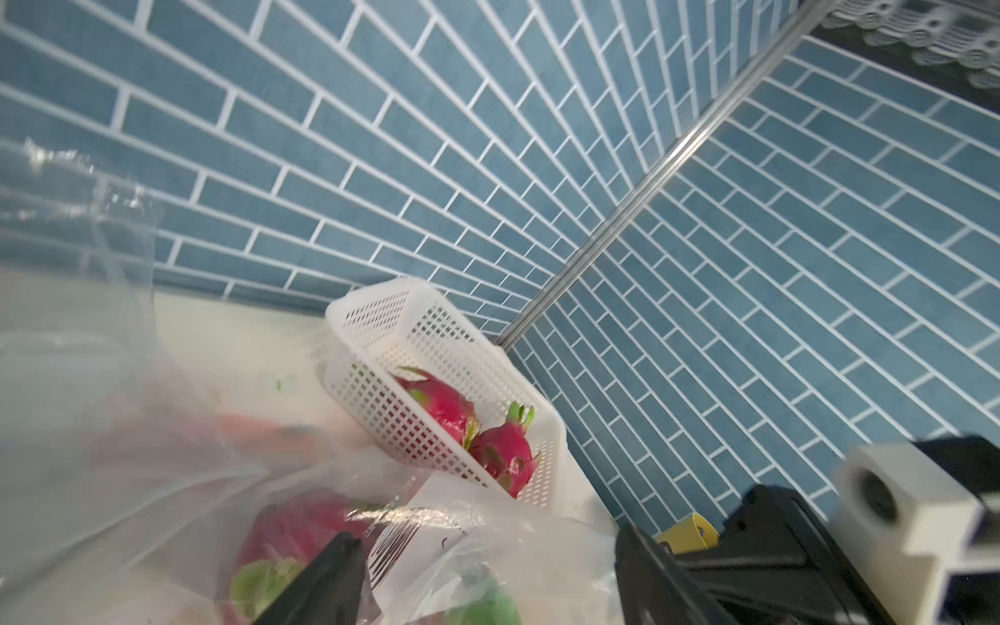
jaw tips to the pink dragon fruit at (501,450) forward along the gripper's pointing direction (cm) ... 27.1
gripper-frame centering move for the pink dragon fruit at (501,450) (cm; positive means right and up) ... [1.6, -23.4]
